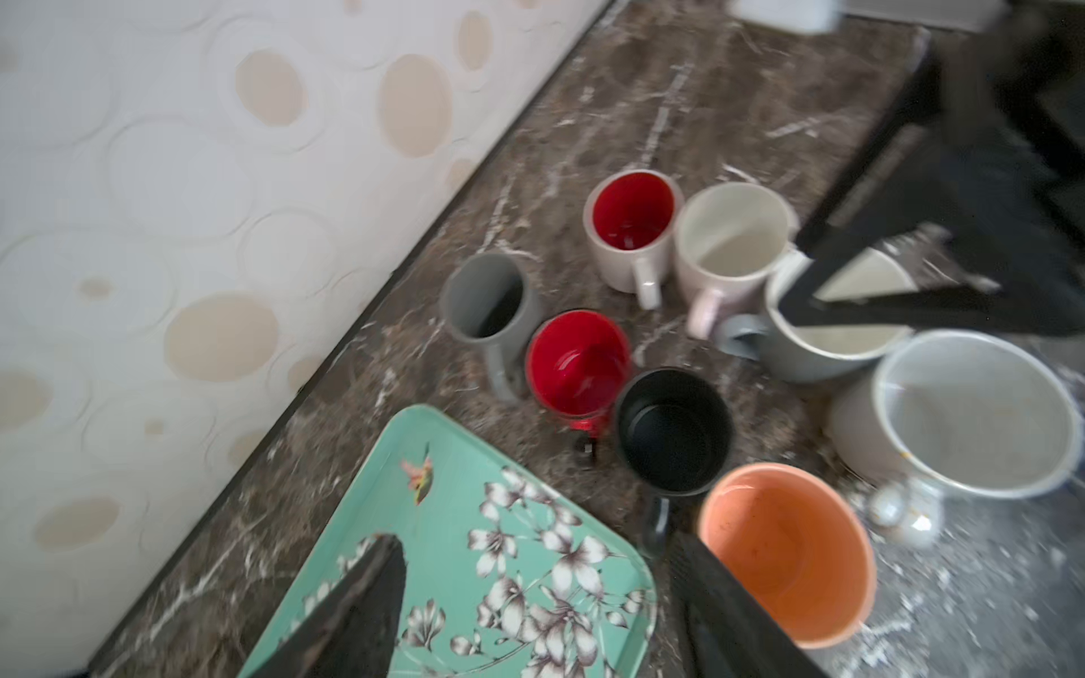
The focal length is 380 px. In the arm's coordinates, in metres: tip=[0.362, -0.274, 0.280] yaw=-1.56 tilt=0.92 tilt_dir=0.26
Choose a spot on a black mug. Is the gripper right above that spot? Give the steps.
Black mug: pixel (672, 417)
Where the gripper would land: (627, 528)
Offset right in the image ~ 0.049 m
Offset up in the image ~ 0.085 m
Image right, in the arm's axes = (cos(yaw), sin(yaw)) = (cos(-1.56), sin(-1.56)) = (0.011, -1.000)
Image up, in the arm's axes = (-sin(yaw), cos(yaw)) = (1.000, 0.011)
Move = offset right * image right + offset up * image up = 0.049 * (0.011, -1.000) + 0.085 * (1.000, 0.011) = (0.086, -0.048) m
Target = tip + move = (0.362, -0.274) + (0.086, -0.048) = (0.448, -0.322) m
Distance to move = sqrt(0.086**2 + (-0.048)**2) = 0.098 m
Lined up (within 0.02 m)? 0.098 >= 0.02, so no
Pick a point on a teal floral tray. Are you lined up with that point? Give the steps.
Teal floral tray: pixel (529, 596)
Where the gripper would land: (627, 528)
Offset right in the image ~ -0.089 m
Offset up in the image ~ -0.050 m
Image right, in the arm's axes = (cos(yaw), sin(yaw)) = (cos(-1.56), sin(-1.56)) = (0.011, -1.000)
Image up, in the arm's axes = (-sin(yaw), cos(yaw)) = (1.000, 0.011)
Move = offset right * image right + offset up * image up = -0.089 * (0.011, -1.000) + (-0.050) * (1.000, 0.011) = (-0.051, 0.088) m
Target = tip + move = (0.362, -0.274) + (-0.051, 0.088) = (0.311, -0.186) m
Distance to move = sqrt((-0.051)**2 + 0.088**2) = 0.102 m
Lined up (within 0.02 m)? 0.102 >= 0.02, so no
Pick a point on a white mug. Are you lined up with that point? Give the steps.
White mug: pixel (958, 420)
Where the gripper would land: (627, 528)
Offset right in the image ~ 0.256 m
Offset up in the image ~ 0.070 m
Image right, in the arm's axes = (cos(yaw), sin(yaw)) = (cos(-1.56), sin(-1.56)) = (0.011, -1.000)
Image up, in the arm's axes = (-sin(yaw), cos(yaw)) = (1.000, 0.011)
Move = offset right * image right + offset up * image up = 0.256 * (0.011, -1.000) + 0.070 * (1.000, 0.011) = (0.073, -0.255) m
Target = tip + move = (0.362, -0.274) + (0.073, -0.255) = (0.435, -0.529) m
Distance to move = sqrt(0.073**2 + (-0.255)**2) = 0.265 m
Lined up (within 0.02 m)? 0.265 >= 0.02, so no
